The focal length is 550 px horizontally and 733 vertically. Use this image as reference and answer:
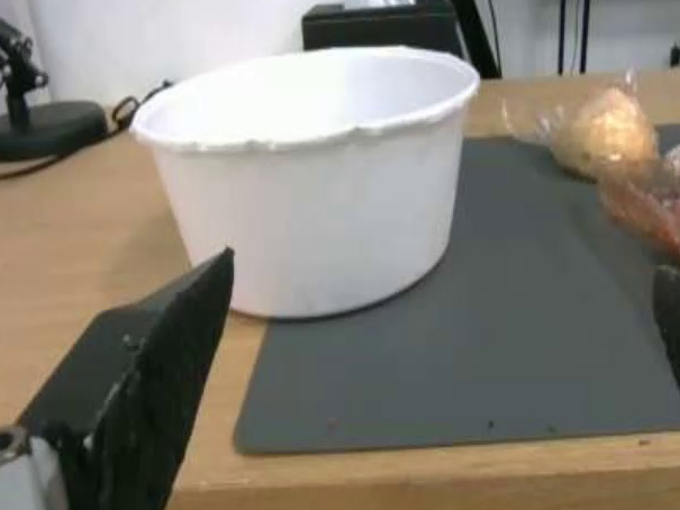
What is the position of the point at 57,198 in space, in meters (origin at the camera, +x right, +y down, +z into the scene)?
(-0.283, -0.042, 0.585)

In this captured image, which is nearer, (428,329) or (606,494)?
(606,494)

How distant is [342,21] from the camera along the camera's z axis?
2.348 feet

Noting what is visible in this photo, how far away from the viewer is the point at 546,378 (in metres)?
0.276

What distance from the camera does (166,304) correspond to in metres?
0.105

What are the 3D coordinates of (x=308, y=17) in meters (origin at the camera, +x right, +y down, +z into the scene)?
(-0.038, -0.232, 0.728)

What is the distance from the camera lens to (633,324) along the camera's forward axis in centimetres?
30.1

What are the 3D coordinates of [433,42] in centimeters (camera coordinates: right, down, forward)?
(12.3, -20.9, 71.1)

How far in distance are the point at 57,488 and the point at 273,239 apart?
24.4 cm

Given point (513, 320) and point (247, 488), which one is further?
point (513, 320)

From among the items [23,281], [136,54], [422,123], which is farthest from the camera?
[136,54]

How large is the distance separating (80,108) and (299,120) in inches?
16.33

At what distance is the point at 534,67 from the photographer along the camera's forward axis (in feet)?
9.723

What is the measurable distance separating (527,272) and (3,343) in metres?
0.346

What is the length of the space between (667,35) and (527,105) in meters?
2.737

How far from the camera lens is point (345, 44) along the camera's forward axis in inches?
28.58

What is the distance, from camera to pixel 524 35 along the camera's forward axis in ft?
9.570

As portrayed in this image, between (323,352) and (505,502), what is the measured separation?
122mm

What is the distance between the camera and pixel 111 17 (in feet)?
2.881

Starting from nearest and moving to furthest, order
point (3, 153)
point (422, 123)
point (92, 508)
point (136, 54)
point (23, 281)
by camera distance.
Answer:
point (92, 508)
point (422, 123)
point (23, 281)
point (3, 153)
point (136, 54)

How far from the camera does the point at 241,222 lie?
1.052ft

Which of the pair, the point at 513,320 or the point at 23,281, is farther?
the point at 23,281

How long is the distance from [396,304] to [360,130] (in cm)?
9.8
